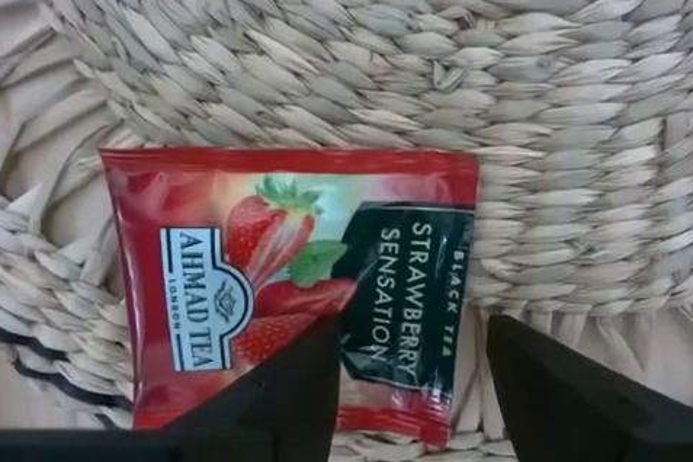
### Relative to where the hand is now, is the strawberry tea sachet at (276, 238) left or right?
I'd say left.

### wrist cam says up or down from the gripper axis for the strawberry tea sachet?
Up, in its own frame.

